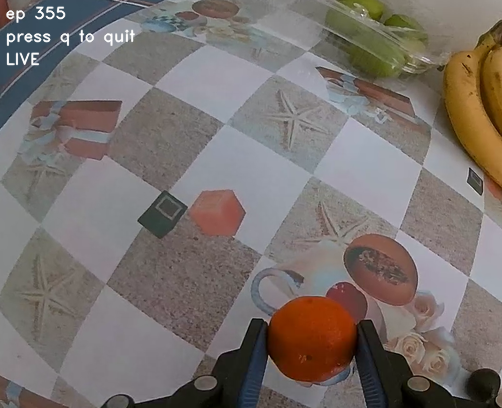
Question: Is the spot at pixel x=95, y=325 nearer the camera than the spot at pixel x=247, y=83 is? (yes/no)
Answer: Yes.

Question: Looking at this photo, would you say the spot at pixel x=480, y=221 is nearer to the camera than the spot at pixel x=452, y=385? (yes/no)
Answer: No.

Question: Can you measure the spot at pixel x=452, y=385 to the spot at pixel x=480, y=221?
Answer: ~0.130 m.

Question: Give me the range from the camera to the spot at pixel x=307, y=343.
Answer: ~0.097 m.

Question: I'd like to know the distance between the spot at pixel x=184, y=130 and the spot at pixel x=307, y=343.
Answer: ~0.151 m.

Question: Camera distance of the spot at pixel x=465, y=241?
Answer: ~0.175 m.

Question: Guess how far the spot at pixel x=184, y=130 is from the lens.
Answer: ~0.191 m.

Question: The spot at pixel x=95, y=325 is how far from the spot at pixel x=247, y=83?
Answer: ~0.187 m.

